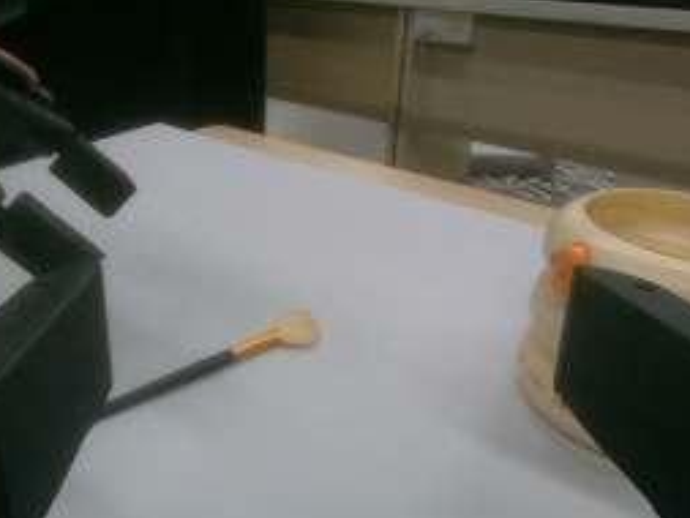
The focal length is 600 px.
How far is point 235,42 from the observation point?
1.466m

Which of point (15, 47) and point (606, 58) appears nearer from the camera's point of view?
point (15, 47)

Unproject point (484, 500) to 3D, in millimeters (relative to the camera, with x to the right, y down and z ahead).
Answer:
(57, 101, 256)

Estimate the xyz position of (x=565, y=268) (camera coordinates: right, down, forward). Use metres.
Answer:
(0.090, 0.004, 0.256)

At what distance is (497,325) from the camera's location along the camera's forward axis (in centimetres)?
36.8

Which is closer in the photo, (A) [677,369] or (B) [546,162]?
(A) [677,369]

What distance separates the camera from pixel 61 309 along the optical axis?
75mm

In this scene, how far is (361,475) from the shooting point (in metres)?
0.262

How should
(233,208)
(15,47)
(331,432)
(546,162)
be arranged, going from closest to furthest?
(331,432), (233,208), (15,47), (546,162)

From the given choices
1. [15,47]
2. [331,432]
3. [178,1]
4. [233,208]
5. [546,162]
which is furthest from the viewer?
[546,162]

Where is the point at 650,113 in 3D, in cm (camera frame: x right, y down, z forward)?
(74.5, -36.0, 154.5)

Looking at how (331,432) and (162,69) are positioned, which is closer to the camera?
(331,432)

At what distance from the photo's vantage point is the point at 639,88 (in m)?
1.532

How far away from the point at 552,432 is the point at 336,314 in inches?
5.36

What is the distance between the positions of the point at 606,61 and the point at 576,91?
0.097 m

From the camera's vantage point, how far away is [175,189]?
52.3cm

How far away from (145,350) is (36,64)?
1.212 m

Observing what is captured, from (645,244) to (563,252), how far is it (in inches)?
2.90

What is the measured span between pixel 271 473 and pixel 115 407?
86 mm

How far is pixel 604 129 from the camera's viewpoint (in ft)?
5.279

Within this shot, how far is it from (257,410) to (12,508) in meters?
0.234

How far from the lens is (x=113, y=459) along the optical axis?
0.844ft

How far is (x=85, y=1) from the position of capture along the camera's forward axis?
1.312m
